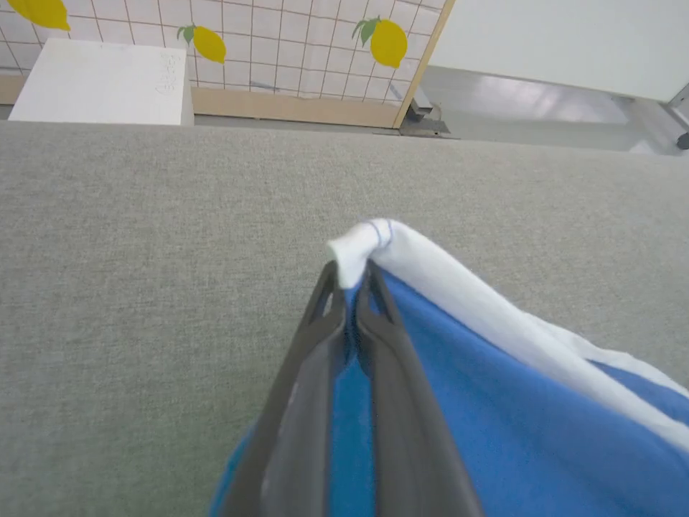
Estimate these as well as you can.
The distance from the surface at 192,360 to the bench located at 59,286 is 0.06 m.
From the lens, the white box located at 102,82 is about 0.50 m away.
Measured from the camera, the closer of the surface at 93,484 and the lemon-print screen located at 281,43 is the surface at 93,484.
